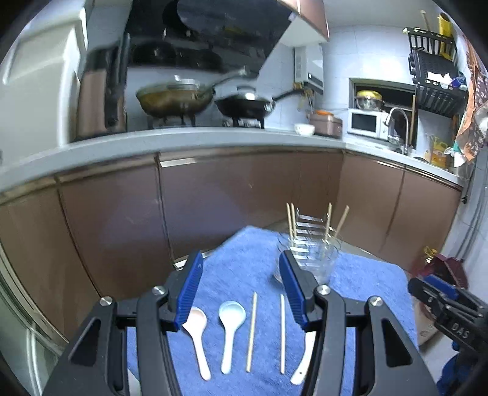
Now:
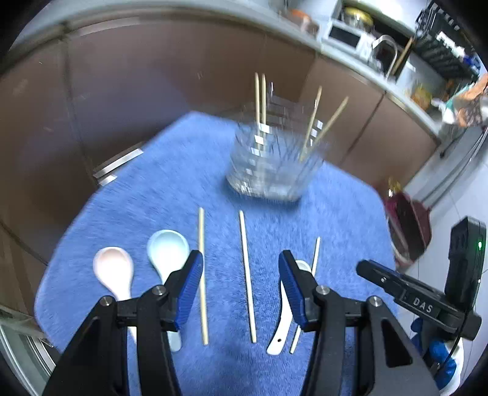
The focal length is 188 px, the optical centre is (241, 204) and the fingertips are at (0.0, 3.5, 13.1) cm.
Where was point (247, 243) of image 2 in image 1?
[285, 314]
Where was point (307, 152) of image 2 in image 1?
[326, 250]
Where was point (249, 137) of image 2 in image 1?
[286, 247]
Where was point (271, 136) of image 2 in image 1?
[301, 244]
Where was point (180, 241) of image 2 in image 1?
[240, 310]
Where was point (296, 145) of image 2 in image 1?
[320, 247]
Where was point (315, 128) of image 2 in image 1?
[330, 232]
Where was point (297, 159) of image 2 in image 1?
[322, 257]
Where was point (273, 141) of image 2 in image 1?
[303, 247]
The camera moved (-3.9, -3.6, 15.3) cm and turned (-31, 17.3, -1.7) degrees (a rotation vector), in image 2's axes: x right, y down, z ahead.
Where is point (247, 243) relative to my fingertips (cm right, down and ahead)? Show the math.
Match in image 1: (285, 314)
Lens distortion: too large to triangulate
Depth by eye ≈ 27.0 cm
Right of the camera = (x - centre x) * depth / focal length = (247 - 241) * 27.0 / 188 = 0.9 cm
Down from the camera = (y - centre y) * depth / focal length = (243 - 204) * 27.0 / 188 = 5.6 cm
From the fingertips = (right, down, depth) - fingertips = (0.9, 5.6, 27.0) - (0.0, 3.5, 13.1) = (0.9, 2.1, 13.9) cm
Between the fingers? no
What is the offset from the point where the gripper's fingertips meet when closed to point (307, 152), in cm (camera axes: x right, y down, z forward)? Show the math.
Match in image 1: (326, 250)
Lens distortion: too large to triangulate
Depth by eye ≈ 26.1 cm
Right of the camera ≈ 9.9 cm
Down from the camera ≈ -7.9 cm
From the fingertips = (right, down, depth) - fingertips = (9.9, -7.9, 26.1) - (0.0, 3.5, 13.1) = (9.9, -11.4, 13.0) cm
Between the fingers? no
